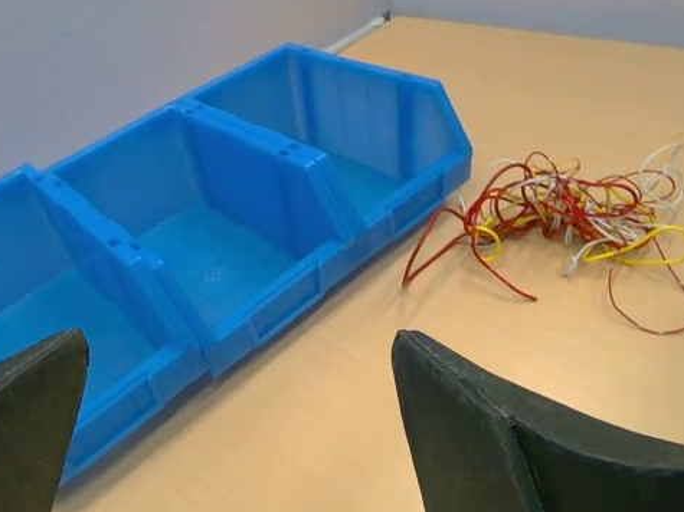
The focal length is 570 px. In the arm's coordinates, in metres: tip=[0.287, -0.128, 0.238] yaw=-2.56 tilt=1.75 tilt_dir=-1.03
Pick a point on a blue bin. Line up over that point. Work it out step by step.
Blue bin: at (2, 271)
Going straight down, the gripper lands: below the picture
Error right in the picture: about -0.268 m
Error up in the picture: about 0.285 m
Picture right, in the arm's axes = (cos(yaw), sin(yaw)) = (cos(-2.56), sin(-2.56)) = (-0.836, -0.549)
Picture up, in the arm's axes = (-sin(yaw), cos(yaw)) = (0.549, -0.836)
Move = error right * picture right + error up * picture up = -0.268 * (-0.836, -0.549) + 0.285 * (0.549, -0.836) = (0.381, -0.091) m
Goal = tip + move = (0.287, -0.128) + (0.381, -0.091) = (0.668, -0.219) m
Distance to move = sqrt(0.381^2 + (-0.091)^2) = 0.392 m
Already lined up (within 0.02 m)? 0.392 >= 0.02, so no
